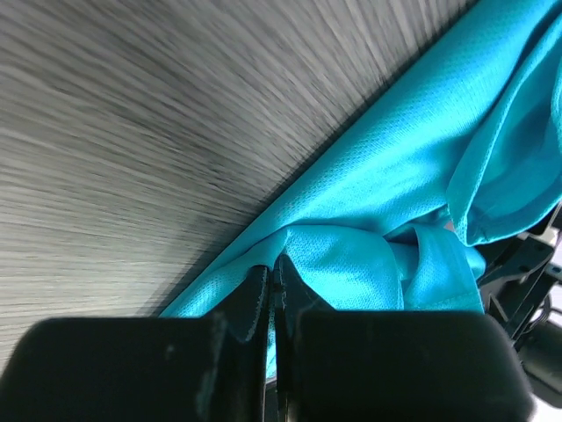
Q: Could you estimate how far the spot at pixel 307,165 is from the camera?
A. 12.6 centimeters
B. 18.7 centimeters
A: A. 12.6 centimeters
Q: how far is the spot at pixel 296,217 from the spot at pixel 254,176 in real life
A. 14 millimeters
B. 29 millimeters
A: B. 29 millimeters
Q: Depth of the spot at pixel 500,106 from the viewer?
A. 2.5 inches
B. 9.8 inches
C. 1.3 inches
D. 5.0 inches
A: D. 5.0 inches
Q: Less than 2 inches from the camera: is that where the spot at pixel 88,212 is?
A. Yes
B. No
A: B. No
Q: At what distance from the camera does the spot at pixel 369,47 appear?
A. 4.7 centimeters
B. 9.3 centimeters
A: B. 9.3 centimeters
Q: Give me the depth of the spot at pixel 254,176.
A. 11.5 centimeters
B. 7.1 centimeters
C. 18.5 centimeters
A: A. 11.5 centimeters
